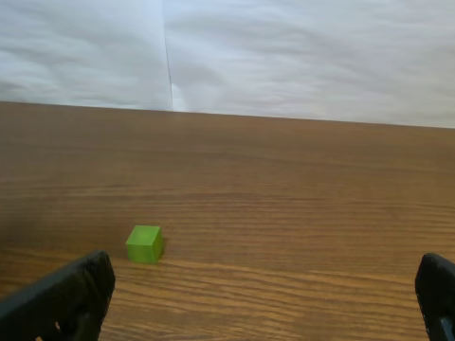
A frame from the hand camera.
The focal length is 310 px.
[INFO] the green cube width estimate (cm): 3.6
